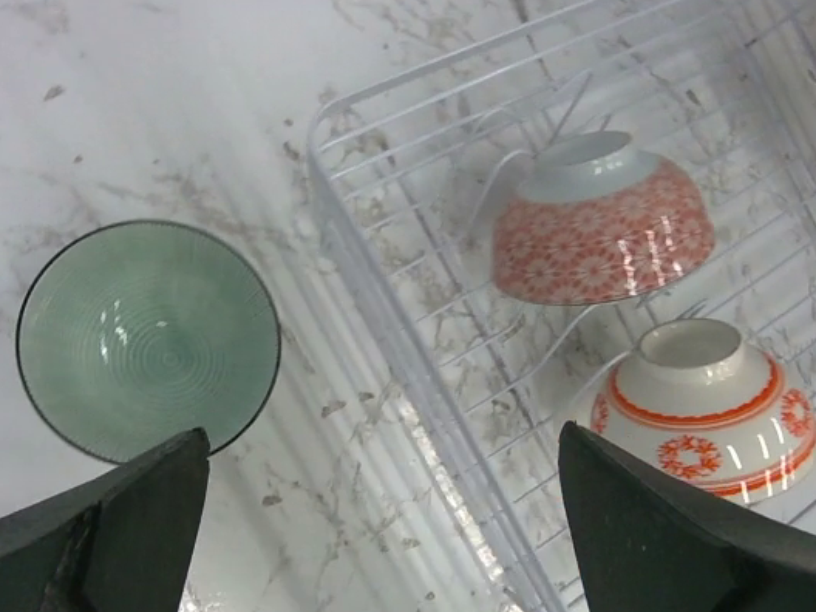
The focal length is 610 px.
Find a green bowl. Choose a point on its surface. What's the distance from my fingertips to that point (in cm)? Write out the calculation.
Where the fingertips would meet: at (382, 440), depth: about 14.9 cm
Green bowl: at (149, 331), depth: about 29.7 cm
Forward = object depth - fingertip depth = 29.7 - 14.9 = 14.8 cm
Right of the fingertips: about -11.6 cm
Down from the fingertips: about -3.5 cm
Total distance = sqrt(forward^2 + right^2 + down^2) = sqrt(14.8^2 + (-11.6)^2 + (-3.5)^2) = 19.1 cm
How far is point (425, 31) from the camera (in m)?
0.391
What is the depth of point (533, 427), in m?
0.384
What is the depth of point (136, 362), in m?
0.295
